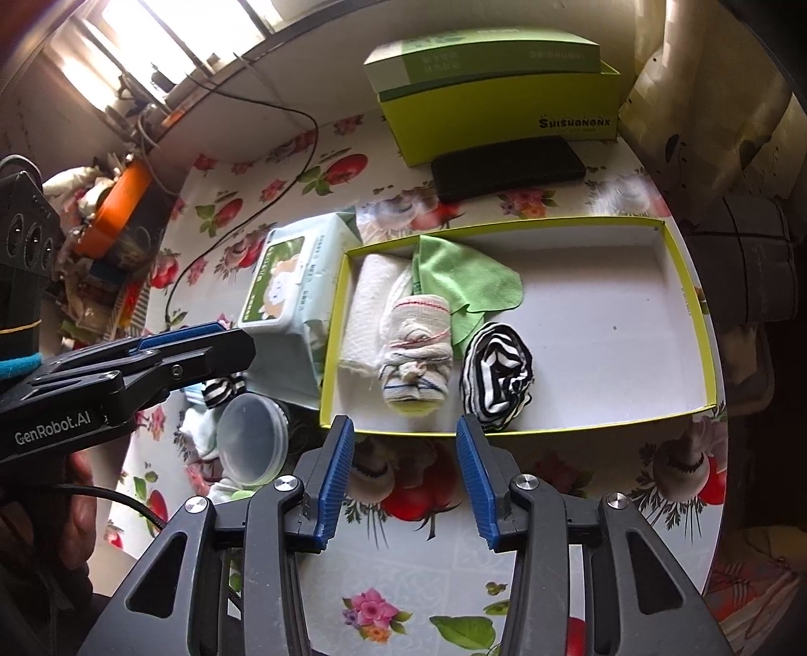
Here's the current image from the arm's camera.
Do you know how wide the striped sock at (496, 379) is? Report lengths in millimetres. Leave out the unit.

47

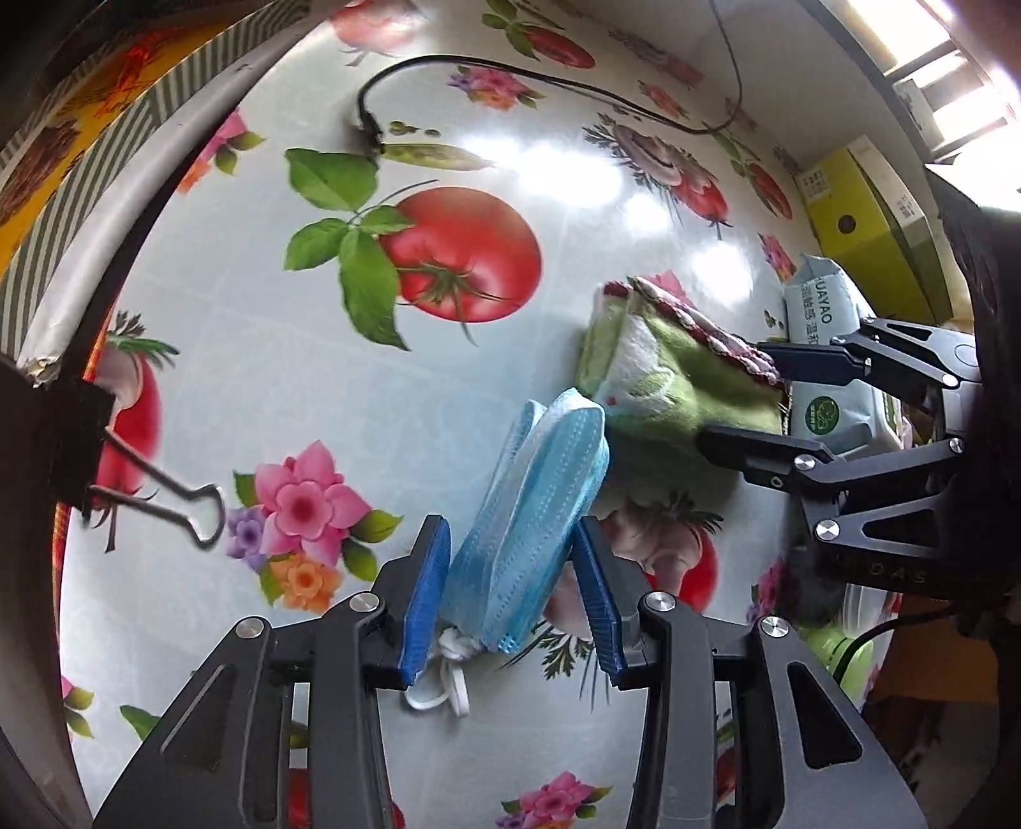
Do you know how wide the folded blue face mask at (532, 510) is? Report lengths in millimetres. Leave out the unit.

29

